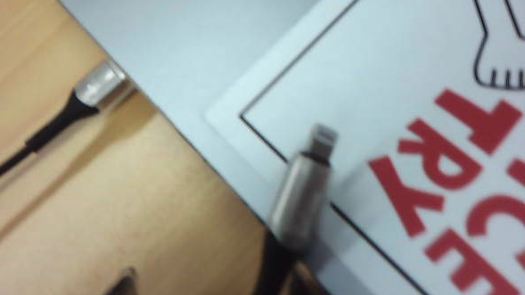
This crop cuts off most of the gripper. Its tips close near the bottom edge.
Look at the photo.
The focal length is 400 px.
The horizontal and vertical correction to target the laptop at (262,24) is 13 millimeters right and 48 millimeters up.
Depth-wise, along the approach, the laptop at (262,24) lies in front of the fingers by 54 millimeters.
